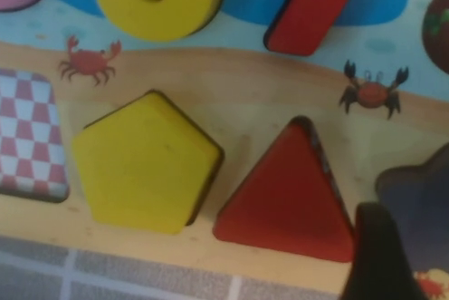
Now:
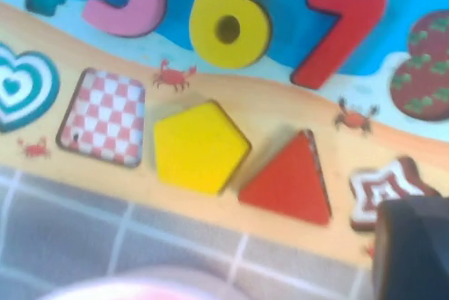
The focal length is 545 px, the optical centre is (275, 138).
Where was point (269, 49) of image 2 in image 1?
[225, 1]
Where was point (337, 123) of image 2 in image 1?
[346, 103]
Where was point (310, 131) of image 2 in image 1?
[306, 120]
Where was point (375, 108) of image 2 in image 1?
[402, 72]
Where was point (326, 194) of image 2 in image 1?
[343, 210]
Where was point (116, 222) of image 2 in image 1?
[57, 274]
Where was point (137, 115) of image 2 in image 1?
[52, 124]
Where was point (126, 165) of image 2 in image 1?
[51, 196]
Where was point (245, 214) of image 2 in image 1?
[230, 248]
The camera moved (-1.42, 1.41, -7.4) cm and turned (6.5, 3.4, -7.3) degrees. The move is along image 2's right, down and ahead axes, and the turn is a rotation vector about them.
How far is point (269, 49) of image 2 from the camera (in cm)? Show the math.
In image 1: (225, 1)
Lens distortion: small
With the camera's turn undone = (225, 1) rotated by (-6.5, -3.4, 7.3) degrees = (207, 57)
Disparity in x = 207 - 269 = -62 px
Pixels from centre = 207 - 275 = -68 px
Depth = (focal length * move right - pixels from centre * move ahead) / disparity = (545 * (-1.42) - (-68) * (-7.4)) / (-62) = (-773.9 - 503.2) / (-62) = -1277.1 / (-62) = 20.6 cm
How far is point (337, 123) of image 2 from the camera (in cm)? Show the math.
In image 1: (346, 103)
Lens distortion: small
With the camera's turn undone = (346, 103) rotated by (-6.5, -3.4, 7.3) degrees = (313, 172)
Disparity in y = 172 - 123 = 49 px
Pixels from centre = 172 - 138 = 34 px
Depth = (focal length * move down - pixels from centre * move ahead) / disparity = (545 * 1.41 - 34 * (-7.4)) / 49 = (768.45 - (-251.6)) / 49 = 1020.05 / 49 = 20.8 cm
